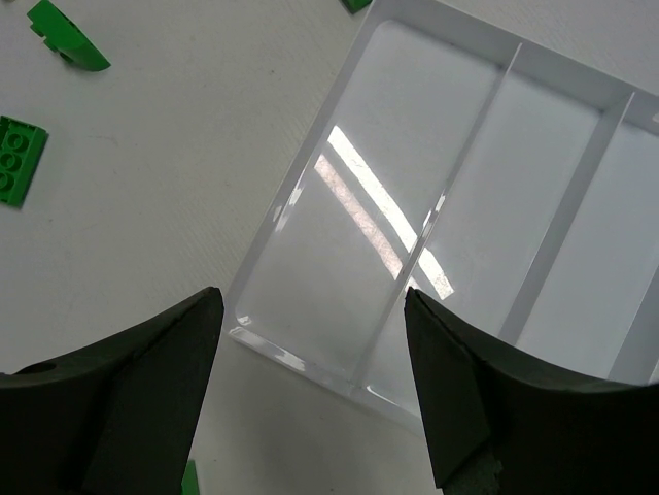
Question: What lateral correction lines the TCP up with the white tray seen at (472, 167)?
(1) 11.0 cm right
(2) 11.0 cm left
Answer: (1)

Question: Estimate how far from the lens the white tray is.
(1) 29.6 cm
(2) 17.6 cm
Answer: (1)

